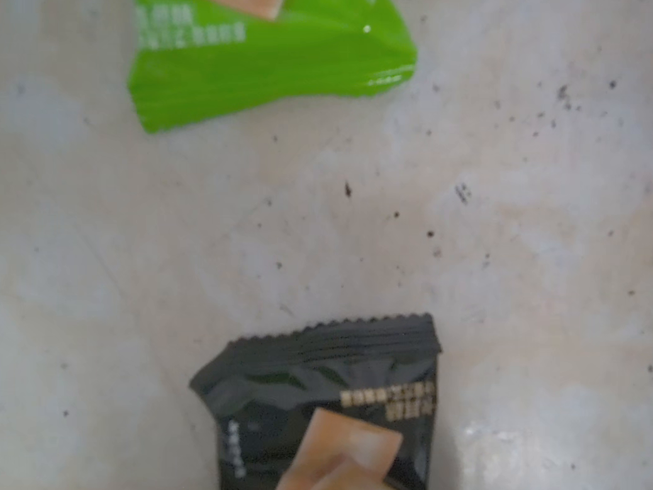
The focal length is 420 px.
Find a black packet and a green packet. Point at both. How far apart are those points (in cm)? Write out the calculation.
Black packet: pixel (338, 381), depth ≈ 8.4 cm
Green packet: pixel (220, 58), depth ≈ 7.2 cm
Gap in the image plane ≈ 5.8 cm
Depth gap = 8.4 - 7.2 = 1.2 cm
Distance = √(gap in the image plane² + depth gap²) = √(5.8² + 1.2²) = 5.9 cm
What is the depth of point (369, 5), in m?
0.07
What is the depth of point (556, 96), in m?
0.08
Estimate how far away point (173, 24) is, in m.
0.07
